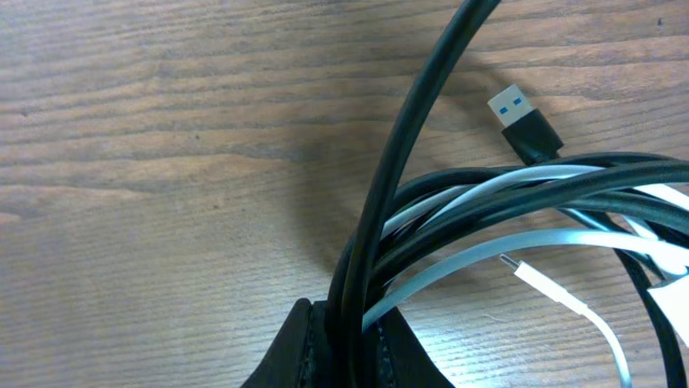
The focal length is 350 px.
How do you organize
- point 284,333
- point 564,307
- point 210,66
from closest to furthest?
1. point 284,333
2. point 564,307
3. point 210,66

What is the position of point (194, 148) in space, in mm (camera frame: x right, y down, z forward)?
(-89, -27, 201)

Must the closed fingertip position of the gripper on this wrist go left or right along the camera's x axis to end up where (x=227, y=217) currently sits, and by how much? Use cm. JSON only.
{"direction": "left", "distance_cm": 6.6}

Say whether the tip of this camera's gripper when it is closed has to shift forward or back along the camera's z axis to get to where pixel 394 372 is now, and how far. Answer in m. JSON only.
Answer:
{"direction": "back", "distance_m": 0.037}

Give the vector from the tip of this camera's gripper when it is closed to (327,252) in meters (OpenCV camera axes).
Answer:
(-0.010, -0.002, 0.096)

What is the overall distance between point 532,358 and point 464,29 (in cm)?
17.7

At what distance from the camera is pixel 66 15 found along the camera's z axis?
21.3 cm

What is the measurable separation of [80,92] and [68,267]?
10.4 centimetres

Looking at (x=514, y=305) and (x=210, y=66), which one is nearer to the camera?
(x=514, y=305)

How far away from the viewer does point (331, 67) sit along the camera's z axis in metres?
0.204

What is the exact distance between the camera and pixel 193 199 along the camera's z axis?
7.80 inches

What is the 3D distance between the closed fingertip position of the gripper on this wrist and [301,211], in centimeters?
10.6

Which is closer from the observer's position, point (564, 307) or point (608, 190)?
point (608, 190)

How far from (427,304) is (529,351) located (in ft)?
0.191

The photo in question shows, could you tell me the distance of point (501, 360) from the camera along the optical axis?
183 millimetres

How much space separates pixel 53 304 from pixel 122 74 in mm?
138

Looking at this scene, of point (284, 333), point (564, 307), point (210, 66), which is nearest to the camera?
point (284, 333)

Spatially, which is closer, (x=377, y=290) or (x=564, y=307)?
(x=377, y=290)

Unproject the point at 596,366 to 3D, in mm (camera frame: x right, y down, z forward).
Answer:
(130, 90, 181)

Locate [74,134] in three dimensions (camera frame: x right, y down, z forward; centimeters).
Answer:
(-16.2, -3.6, 20.5)

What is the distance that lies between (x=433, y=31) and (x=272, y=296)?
0.580 feet

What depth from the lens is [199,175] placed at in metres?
0.199

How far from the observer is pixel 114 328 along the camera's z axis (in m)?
0.192

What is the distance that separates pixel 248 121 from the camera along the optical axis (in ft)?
0.662

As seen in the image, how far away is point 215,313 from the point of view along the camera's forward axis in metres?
0.191

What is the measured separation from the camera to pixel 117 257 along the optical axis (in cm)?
19.6

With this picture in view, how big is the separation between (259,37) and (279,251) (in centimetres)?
12.7
